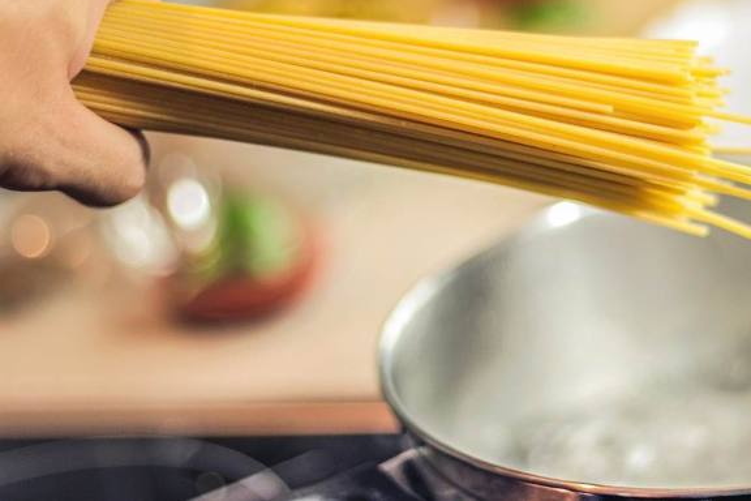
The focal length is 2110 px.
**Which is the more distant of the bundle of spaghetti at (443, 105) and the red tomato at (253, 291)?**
red tomato

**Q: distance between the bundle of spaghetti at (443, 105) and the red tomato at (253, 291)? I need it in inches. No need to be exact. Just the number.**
17

